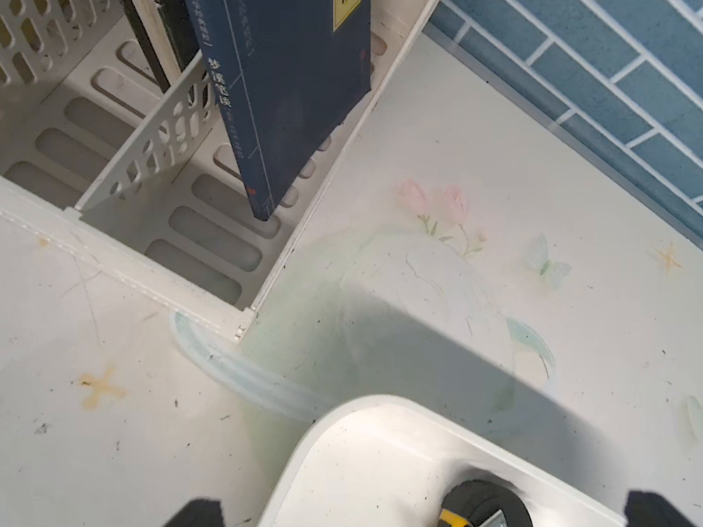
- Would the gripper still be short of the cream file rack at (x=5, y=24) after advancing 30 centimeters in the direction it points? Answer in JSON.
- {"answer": false}
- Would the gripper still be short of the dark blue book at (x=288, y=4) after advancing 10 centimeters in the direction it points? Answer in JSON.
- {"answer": true}
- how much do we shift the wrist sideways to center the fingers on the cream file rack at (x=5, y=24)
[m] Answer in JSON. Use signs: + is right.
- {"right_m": -0.197}
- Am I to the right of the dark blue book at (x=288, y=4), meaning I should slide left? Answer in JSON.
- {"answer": true}
